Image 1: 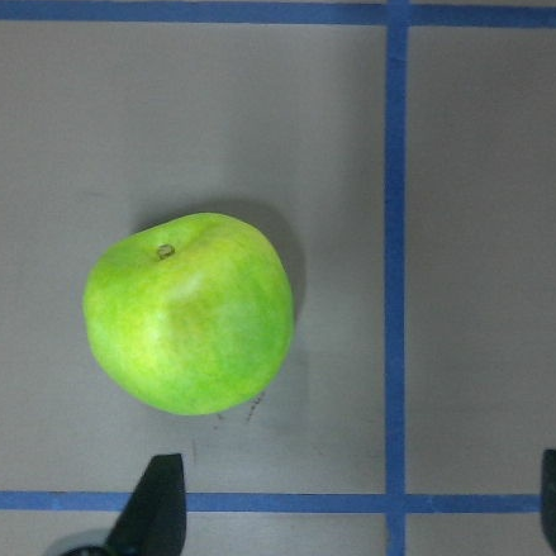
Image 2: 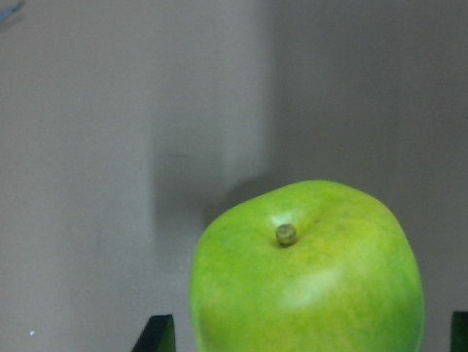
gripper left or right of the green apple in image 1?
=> right
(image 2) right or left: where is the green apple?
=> right
